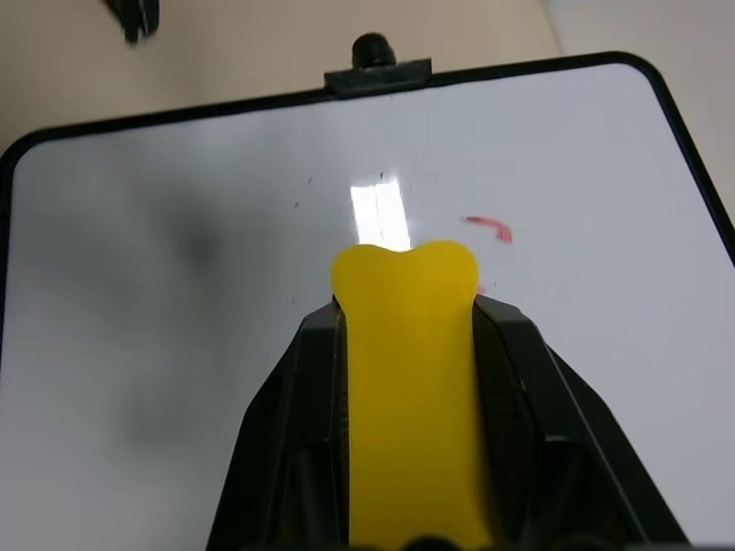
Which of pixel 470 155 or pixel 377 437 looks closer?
pixel 377 437

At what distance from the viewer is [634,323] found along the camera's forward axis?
0.11 m

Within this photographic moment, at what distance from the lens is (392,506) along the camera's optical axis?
76mm

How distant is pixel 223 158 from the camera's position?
11.9cm

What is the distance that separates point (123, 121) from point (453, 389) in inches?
4.31

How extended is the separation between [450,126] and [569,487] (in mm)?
92

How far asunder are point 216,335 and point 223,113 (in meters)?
0.06

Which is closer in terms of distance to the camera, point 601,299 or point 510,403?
point 510,403

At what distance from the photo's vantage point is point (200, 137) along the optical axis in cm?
12.0

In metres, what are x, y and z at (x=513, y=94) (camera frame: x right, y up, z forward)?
(0.042, 0.050, 0.125)

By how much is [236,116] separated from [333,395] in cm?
8.7

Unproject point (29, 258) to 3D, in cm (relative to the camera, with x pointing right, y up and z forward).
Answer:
(-8.0, 0.4, 10.8)

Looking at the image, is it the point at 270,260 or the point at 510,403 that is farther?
the point at 270,260

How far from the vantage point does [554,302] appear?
11.1cm

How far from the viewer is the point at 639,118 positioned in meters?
0.12

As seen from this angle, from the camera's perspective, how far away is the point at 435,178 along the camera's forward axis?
0.12 metres

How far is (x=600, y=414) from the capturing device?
2.53 inches

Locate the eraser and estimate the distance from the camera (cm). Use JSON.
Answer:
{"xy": [404, 379], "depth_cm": 8.7}
